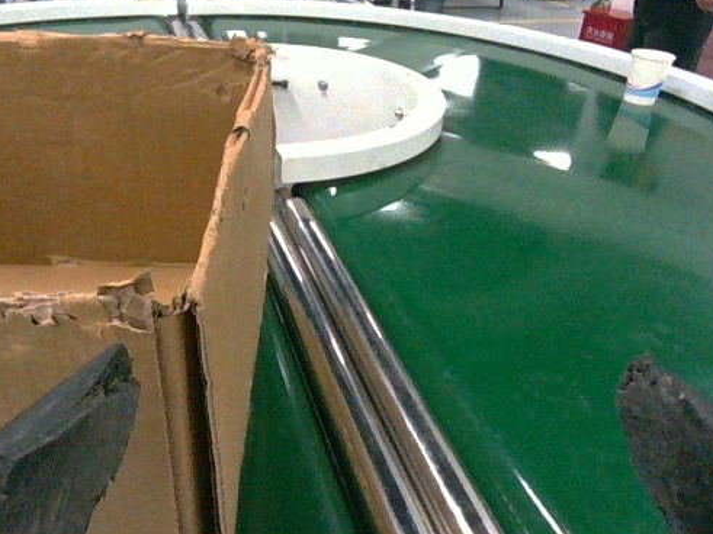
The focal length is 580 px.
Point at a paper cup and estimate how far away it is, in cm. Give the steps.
Pixel: (644, 73)
Opposite edges: (644, 105), (653, 49)
Span in the image = √((653 - 644)² + (105 - 49)²) = 57 px
Actual span ≈ 10.1 cm
Distance from the camera = focal length · actual span / span in the image = 580 · 10.1 / 57 = 102.8 cm
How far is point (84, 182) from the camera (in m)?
0.458
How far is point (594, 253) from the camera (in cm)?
59.3
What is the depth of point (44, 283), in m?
0.472
